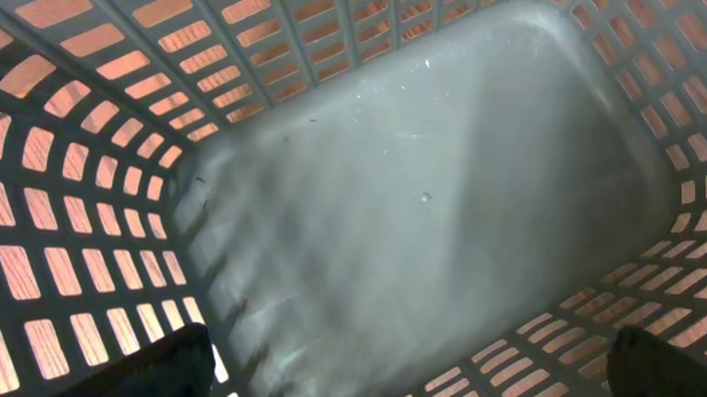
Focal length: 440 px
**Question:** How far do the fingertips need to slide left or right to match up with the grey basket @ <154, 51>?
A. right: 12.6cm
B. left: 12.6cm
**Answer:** B

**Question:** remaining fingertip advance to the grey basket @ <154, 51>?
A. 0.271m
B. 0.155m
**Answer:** B

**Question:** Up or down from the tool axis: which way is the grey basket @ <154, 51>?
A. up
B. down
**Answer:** A

